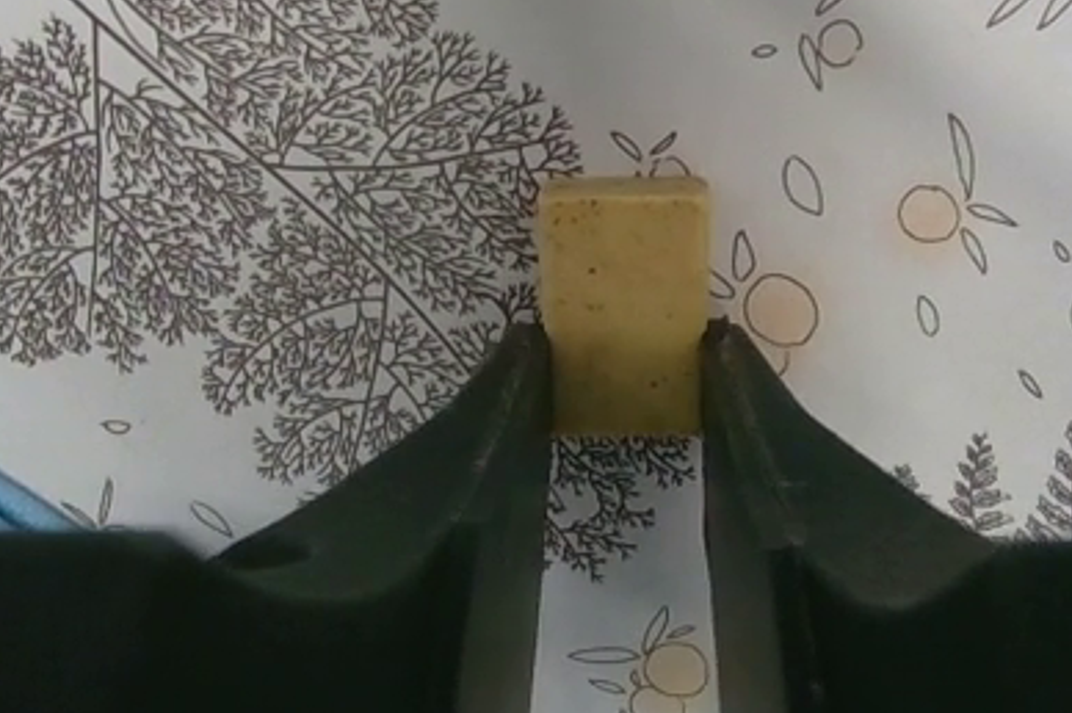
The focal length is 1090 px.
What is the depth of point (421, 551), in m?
0.074
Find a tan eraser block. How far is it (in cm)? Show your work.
Pixel: (623, 239)
Edges: (624, 178), (624, 432)
Size in the image = 432 − 178 = 254 px
Real size ≈ 3.3 cm
Distance from the camera = focal length × real size / size in the image = 1090 × 3.3 / 254 = 14.2 cm
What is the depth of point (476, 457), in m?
0.095
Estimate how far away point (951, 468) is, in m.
0.157
